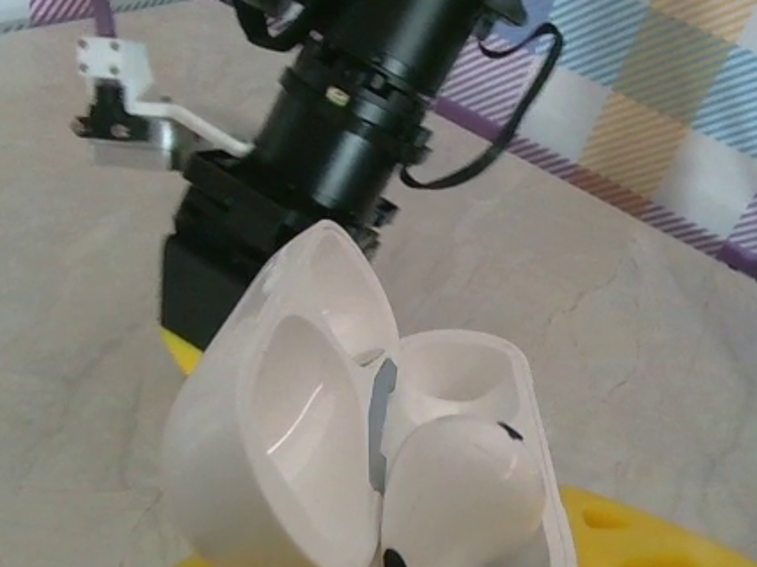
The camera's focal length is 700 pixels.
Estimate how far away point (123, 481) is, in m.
0.32
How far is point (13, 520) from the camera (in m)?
0.29
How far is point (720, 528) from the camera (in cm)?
39.6
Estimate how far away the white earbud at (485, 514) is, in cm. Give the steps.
Physical span ≈ 1.4 cm
Edge pixels: (383, 514), (541, 514)
Span in pixels = 541 − 383 = 158 px
Distance = focal length × physical span ÷ span in pixels = 700 × 1.4 ÷ 158 = 6.2 cm
